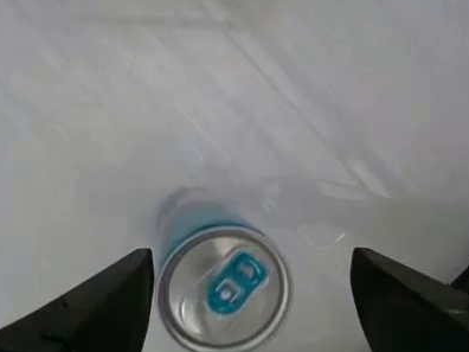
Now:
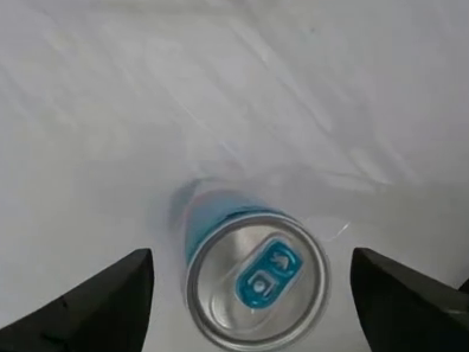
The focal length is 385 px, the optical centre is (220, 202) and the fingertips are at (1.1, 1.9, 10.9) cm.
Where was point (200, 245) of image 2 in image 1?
[170, 255]
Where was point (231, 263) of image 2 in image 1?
[200, 272]
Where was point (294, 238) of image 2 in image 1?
[260, 250]
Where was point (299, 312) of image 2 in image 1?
[263, 319]
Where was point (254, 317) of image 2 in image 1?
[220, 322]
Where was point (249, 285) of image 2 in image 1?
[216, 292]
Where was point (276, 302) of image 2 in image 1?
[241, 309]
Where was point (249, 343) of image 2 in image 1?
[216, 347]
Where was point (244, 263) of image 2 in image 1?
[212, 272]
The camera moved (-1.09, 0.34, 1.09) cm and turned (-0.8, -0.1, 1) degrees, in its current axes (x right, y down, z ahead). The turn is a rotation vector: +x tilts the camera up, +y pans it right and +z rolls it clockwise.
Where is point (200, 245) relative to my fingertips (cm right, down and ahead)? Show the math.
Match in image 1: (170, 255)
Lens distortion: small
Corrected for the turn = (170, 255) rotated by (0.8, 0.1, -1) degrees = (172, 250)
Shift in x = 172 − 200 = -28 px
Pixels from centre = 172 − 220 = -48 px
Depth = (focal length × move right − pixels from centre × move ahead) ÷ shift = (385 × (-1.09) − (-48) × 1.09) ÷ (-28) = (-419.65 − (-52.32)) ÷ (-28) = -367.33 ÷ (-28) = 13.1 cm
Right of the camera = (x − centre x) × depth ÷ focal length = (200 − 220) × 13.1 ÷ 385 = -0.7 cm
Down from the camera = (y − centre y) × depth ÷ focal length = (245 − 202) × 13.1 ÷ 385 = 1.5 cm
From the fingertips = (right, down, depth) − fingertips = (-0.7, 1.5, 13.1) − (1.1, 1.9, 10.9) = (-1.8, -0.4, 2.2) cm
Would the fingertips close on that exact spot? no
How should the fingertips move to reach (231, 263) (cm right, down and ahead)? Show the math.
Match in image 1: (200, 272)
Lens distortion: small
Corrected for the turn = (200, 272) rotated by (0.8, 0.1, -1) degrees = (202, 267)
Shift in x = 202 − 231 = -29 px
Pixels from centre = 202 − 220 = -18 px
Depth = (focal length × move right − pixels from centre × move ahead) ÷ shift = (385 × (-1.09) − (-18) × 1.09) ÷ (-29) = (-419.65 − (-19.62)) ÷ (-29) = -400.03 ÷ (-29) = 13.8 cm
Right of the camera = (x − centre x) × depth ÷ focal length = (231 − 220) × 13.8 ÷ 385 = 0.4 cm
Down from the camera = (y − centre y) × depth ÷ focal length = (263 − 202) × 13.8 ÷ 385 = 2.2 cm
From the fingertips = (right, down, depth) − fingertips = (0.4, 2.2, 13.8) − (1.1, 1.9, 10.9) = (-0.7, 0.3, 2.9) cm
Would the fingertips close on that exact spot? no
